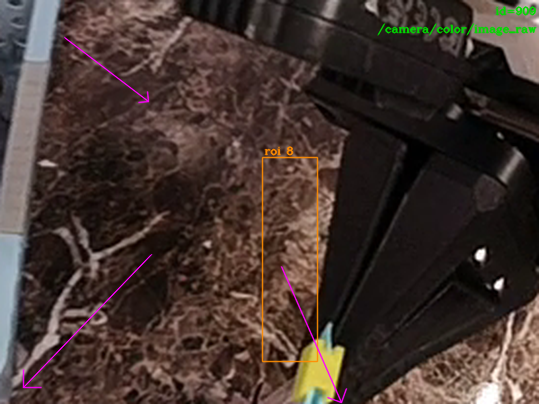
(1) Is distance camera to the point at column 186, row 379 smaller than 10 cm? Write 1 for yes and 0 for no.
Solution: 0
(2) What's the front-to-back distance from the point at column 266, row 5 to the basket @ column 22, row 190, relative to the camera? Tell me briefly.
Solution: Just about 14.8 cm.
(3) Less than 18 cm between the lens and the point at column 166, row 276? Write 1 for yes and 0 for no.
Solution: 0
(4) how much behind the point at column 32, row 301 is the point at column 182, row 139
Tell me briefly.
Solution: Close to 5.0 cm.
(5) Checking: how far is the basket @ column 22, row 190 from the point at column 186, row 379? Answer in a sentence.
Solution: I'd say 12.2 cm.
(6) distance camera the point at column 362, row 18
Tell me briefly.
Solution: About 10.4 cm from the camera.
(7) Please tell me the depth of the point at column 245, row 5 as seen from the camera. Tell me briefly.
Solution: Roughly 10.0 cm from the viewpoint.
